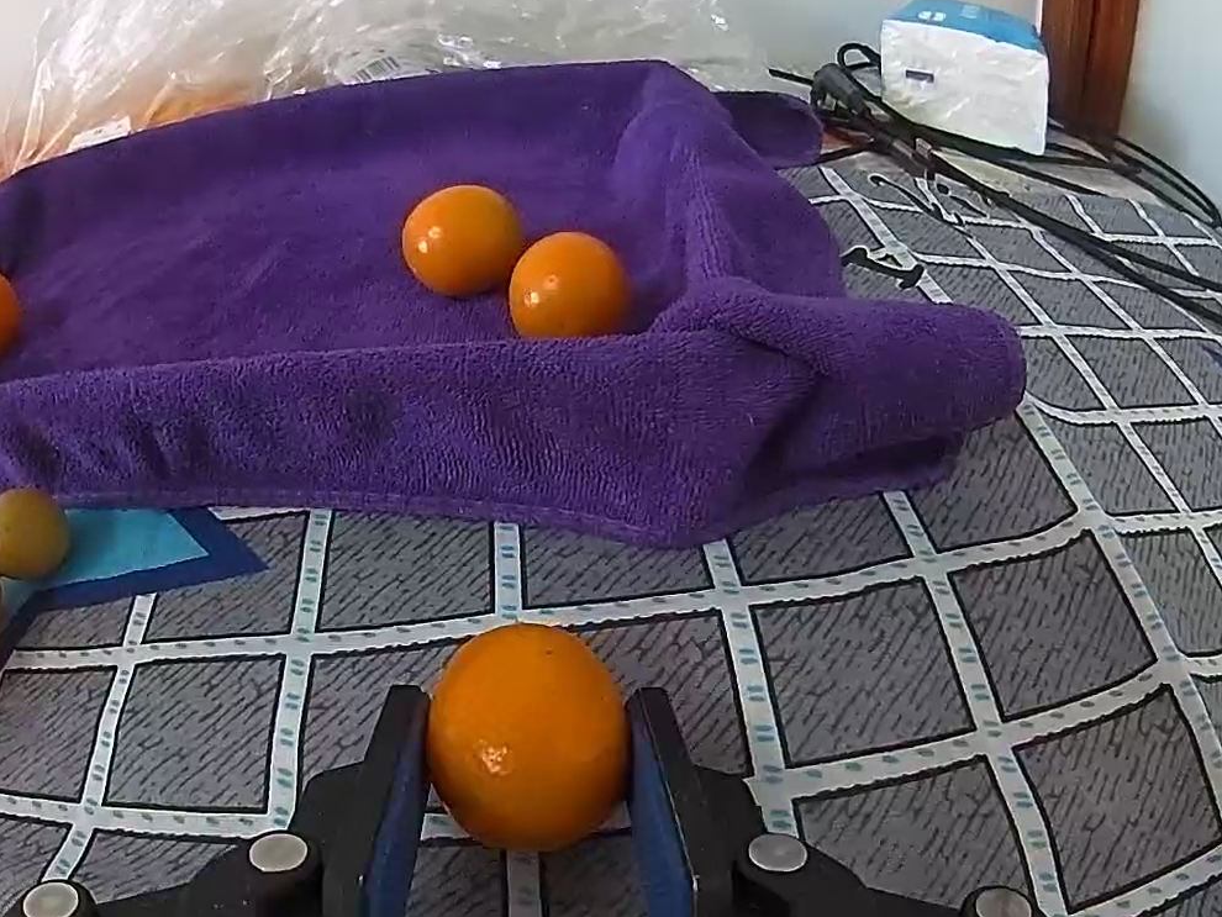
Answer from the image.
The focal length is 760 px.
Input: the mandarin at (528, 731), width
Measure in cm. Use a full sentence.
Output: The span of the mandarin at (528, 731) from edge to edge is 2.8 cm.
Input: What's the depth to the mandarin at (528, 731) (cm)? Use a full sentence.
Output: Looking through the camera, the mandarin at (528, 731) is about 10.0 cm away.
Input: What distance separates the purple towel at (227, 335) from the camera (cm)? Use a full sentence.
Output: The purple towel at (227, 335) has a depth from the camera of 21.7 cm.
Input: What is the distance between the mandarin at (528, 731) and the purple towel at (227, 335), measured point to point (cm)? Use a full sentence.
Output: Measured point to point, the mandarin at (528, 731) and the purple towel at (227, 335) are 17.2 cm apart.
